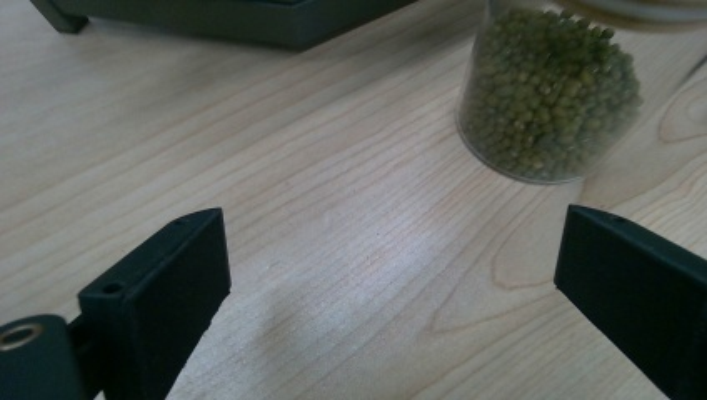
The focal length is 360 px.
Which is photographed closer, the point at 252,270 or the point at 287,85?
the point at 252,270

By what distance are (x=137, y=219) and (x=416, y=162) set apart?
10.1 centimetres

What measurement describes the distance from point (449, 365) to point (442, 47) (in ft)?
0.442

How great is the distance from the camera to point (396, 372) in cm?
10.3

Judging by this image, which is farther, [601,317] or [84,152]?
[84,152]

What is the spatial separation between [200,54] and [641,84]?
0.169 m

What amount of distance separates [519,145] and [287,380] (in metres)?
0.103

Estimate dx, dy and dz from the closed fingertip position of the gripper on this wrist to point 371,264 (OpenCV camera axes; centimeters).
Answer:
(-0.4, 1.3, 0.4)

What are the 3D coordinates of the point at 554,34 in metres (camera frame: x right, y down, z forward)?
(0.051, -0.043, 0.092)

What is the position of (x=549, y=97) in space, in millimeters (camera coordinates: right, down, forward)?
(57, -30, 104)

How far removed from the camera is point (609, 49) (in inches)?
3.43

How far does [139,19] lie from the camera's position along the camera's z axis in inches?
6.72

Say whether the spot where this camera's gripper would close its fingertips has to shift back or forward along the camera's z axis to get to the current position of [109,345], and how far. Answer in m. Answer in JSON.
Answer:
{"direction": "back", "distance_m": 0.056}

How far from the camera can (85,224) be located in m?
0.125

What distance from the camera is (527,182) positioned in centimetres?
13.1

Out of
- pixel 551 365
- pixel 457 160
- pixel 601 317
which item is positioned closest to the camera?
pixel 601 317

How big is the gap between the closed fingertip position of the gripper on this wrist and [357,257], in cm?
1.5

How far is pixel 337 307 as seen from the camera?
112 millimetres

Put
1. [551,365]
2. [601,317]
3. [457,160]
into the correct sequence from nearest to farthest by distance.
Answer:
[601,317] → [551,365] → [457,160]

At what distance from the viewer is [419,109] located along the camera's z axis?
14.8cm

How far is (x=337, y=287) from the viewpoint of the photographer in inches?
4.52

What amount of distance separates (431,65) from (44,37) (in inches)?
7.58

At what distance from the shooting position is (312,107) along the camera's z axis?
14.9cm

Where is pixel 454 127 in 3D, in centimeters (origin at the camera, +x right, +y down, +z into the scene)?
(4.0, -2.9, 14.3)

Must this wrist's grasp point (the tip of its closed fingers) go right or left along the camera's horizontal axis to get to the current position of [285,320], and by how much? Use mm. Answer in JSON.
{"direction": "left", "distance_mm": 30}

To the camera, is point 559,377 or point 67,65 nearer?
point 559,377

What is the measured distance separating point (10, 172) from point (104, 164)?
0.035 meters
